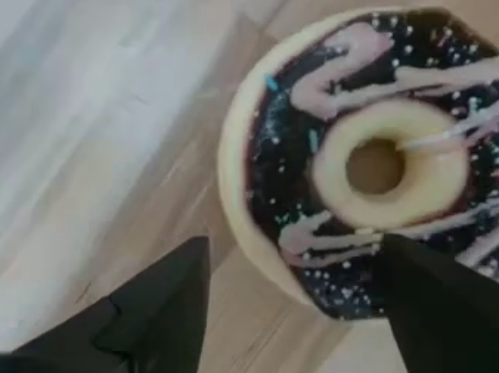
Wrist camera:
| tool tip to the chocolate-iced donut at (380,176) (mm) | 30 |
